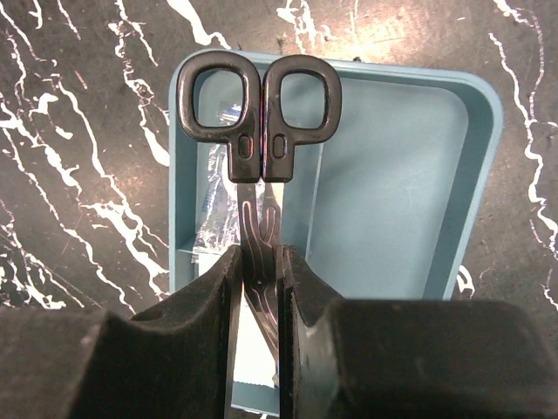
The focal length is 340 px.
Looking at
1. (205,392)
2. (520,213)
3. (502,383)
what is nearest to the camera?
(502,383)

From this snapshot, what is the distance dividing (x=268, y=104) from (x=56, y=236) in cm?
20.1

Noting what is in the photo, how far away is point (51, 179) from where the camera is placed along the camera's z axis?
22.6 centimetres

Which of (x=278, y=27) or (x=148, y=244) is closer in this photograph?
(x=278, y=27)

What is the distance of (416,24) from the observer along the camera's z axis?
0.548 feet

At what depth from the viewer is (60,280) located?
25.1 centimetres

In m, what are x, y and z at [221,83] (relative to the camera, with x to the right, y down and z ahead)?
(-0.033, -0.072, 0.190)

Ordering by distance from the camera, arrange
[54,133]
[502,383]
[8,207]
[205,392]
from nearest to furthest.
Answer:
[502,383] → [205,392] → [54,133] → [8,207]

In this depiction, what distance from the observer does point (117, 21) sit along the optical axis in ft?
0.619

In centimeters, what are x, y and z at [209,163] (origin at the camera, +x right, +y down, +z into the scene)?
(-4.1, -2.9, 20.2)

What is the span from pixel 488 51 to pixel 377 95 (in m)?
0.055

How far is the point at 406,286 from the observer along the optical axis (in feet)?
0.683

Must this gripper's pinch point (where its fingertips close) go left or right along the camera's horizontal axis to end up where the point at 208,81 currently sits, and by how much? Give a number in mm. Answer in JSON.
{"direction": "left", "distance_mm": 31}

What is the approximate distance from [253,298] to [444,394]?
0.133 meters

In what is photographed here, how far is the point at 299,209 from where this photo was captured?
0.204 m

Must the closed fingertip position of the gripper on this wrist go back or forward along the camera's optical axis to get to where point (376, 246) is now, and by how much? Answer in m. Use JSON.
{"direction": "forward", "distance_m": 0.054}

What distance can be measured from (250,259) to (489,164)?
0.117 metres

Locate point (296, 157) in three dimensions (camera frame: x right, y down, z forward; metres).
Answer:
(0.010, -0.031, 0.195)

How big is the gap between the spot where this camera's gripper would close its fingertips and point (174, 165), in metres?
0.069

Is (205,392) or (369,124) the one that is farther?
(369,124)

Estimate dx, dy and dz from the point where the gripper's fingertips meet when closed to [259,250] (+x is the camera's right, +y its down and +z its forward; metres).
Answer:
(-0.001, 0.000, 0.001)

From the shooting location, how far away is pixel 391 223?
19.8 centimetres

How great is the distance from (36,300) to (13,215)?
0.228 ft

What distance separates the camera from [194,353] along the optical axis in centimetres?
5.4

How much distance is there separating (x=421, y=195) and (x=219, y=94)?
0.413 feet

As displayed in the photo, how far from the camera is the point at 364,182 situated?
0.193m

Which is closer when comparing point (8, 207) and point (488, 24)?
point (488, 24)
